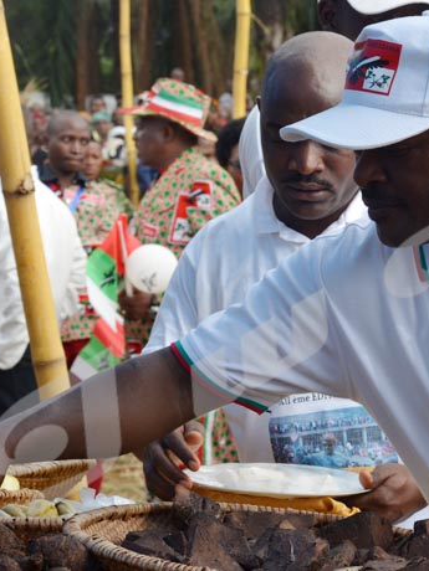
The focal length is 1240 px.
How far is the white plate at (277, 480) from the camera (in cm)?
225.2
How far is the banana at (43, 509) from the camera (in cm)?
225.4
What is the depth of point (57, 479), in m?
2.61
